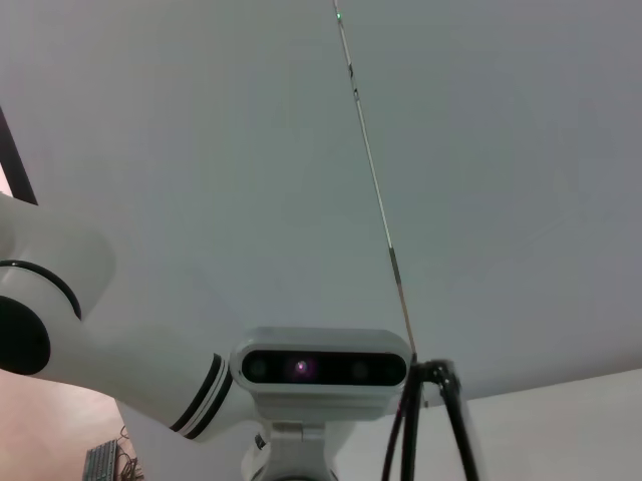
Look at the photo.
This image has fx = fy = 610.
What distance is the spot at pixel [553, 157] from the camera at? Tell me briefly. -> Somewhere near 0.689 meters.
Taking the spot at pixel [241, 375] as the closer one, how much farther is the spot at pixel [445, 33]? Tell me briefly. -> The spot at pixel [445, 33] sits 0.380 meters further back.
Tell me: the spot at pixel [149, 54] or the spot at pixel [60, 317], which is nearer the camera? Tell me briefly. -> The spot at pixel [60, 317] is closer to the camera.
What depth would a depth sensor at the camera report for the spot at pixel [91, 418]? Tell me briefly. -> That's 2.405 meters.
